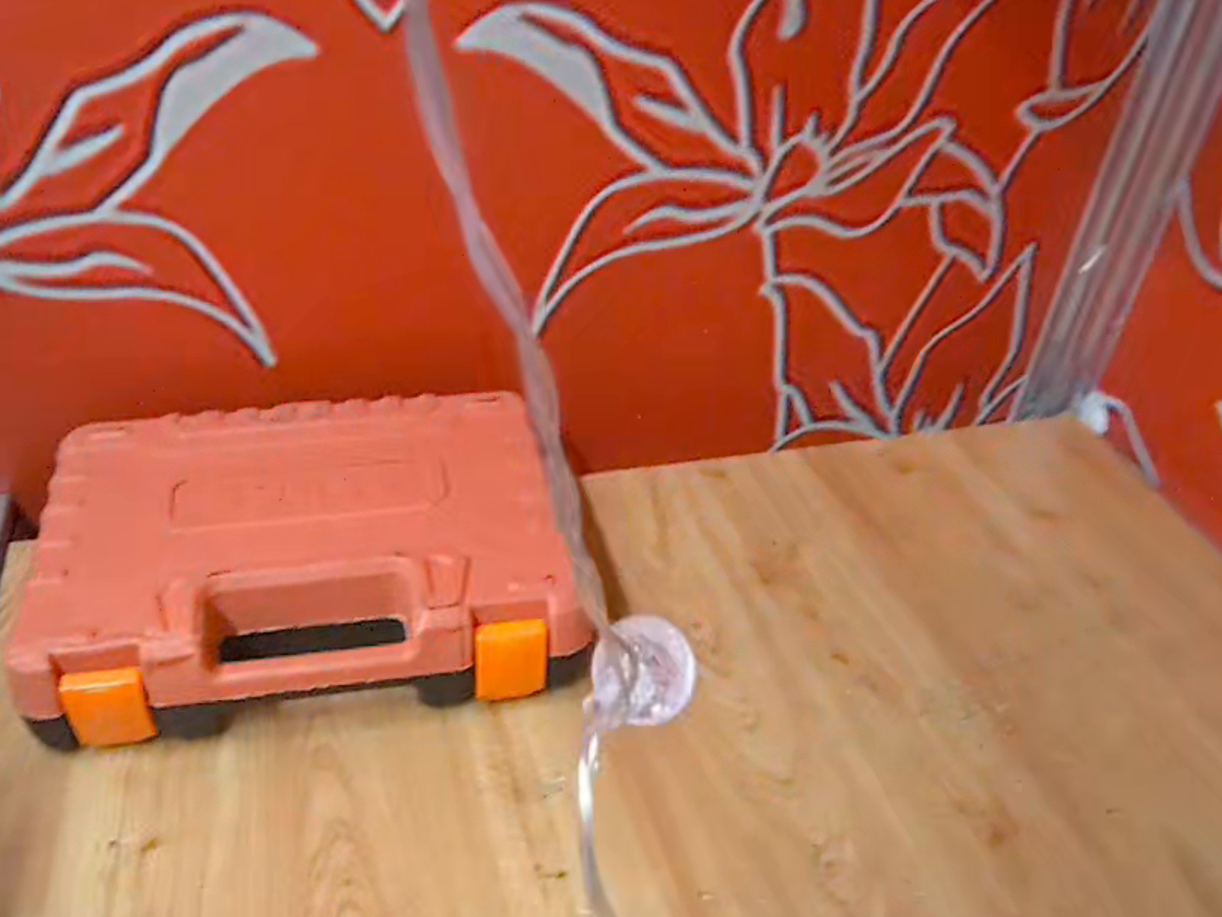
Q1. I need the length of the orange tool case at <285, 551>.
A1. close to 256 mm

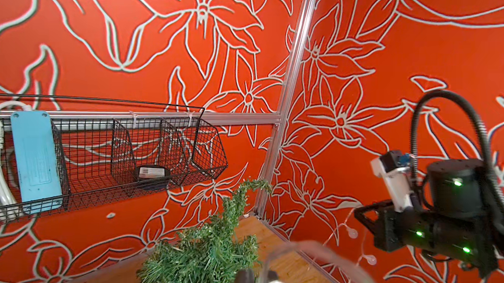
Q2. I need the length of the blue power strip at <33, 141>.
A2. close to 160 mm

